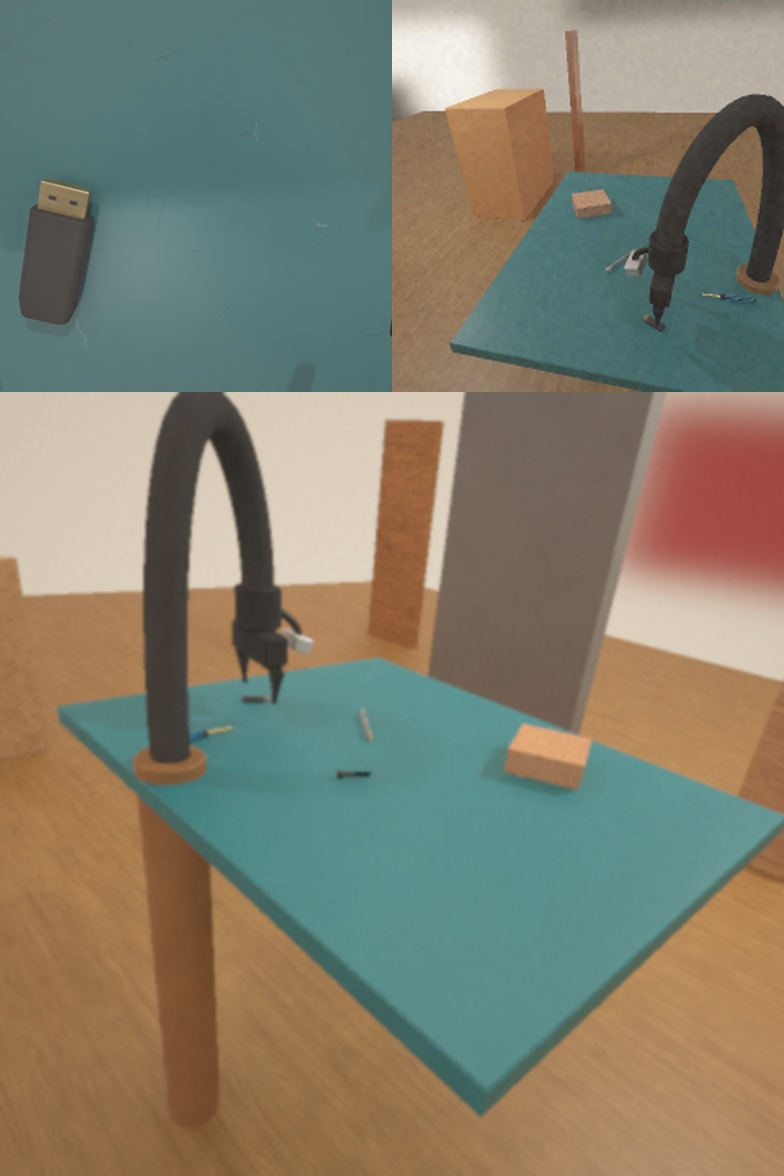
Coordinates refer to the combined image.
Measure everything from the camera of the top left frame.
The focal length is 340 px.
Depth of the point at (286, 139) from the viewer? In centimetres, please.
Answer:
about 10.1cm
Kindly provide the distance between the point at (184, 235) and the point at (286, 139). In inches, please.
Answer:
about 1.7in
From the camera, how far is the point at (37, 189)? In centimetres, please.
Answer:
about 10.5cm
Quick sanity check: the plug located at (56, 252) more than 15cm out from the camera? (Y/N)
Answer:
N
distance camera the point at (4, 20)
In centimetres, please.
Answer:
about 9.1cm
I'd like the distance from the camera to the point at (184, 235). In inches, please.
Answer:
about 4.3in
